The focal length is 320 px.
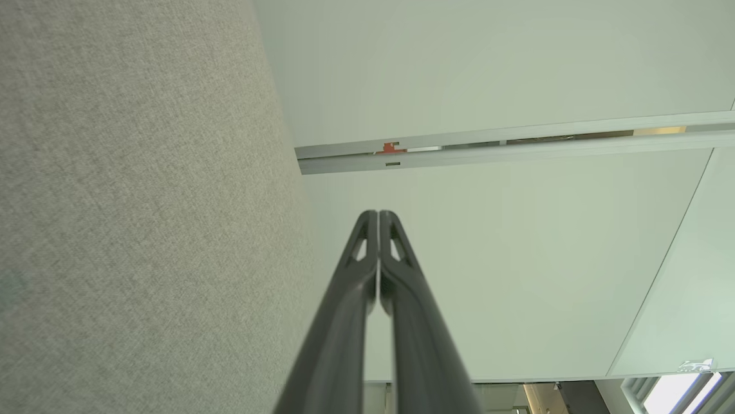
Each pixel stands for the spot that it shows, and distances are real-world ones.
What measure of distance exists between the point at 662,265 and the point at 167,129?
120.4 centimetres

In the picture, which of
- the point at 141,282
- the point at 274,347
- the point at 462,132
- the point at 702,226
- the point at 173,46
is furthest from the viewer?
the point at 702,226

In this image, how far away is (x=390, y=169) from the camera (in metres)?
0.77

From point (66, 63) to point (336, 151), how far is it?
0.63m

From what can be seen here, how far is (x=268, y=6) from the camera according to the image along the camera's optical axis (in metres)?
0.60

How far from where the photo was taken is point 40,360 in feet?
0.40

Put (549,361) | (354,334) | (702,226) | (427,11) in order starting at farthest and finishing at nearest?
(549,361) > (702,226) > (427,11) > (354,334)

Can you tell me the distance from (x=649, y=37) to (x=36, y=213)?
2.889 ft

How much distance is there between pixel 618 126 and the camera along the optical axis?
66.8cm

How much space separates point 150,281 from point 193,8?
19.5cm

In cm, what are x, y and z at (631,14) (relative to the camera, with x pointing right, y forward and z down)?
(49.4, 55.6, -36.1)

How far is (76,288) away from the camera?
0.14 meters

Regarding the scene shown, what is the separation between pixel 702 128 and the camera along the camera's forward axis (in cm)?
65.8

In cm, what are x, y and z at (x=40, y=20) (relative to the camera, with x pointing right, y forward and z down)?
(-14.1, 12.5, -8.0)

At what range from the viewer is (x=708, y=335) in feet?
3.27

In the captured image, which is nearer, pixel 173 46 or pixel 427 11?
pixel 173 46

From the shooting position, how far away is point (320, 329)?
6.5 cm

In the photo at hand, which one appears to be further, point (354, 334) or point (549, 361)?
point (549, 361)

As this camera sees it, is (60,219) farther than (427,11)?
No

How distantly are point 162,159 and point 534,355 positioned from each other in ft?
4.23

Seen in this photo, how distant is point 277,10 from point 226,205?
53.1 centimetres

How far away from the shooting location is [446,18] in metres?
0.59

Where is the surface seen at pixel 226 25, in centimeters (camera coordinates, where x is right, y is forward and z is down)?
(-12.2, 26.7, -15.8)
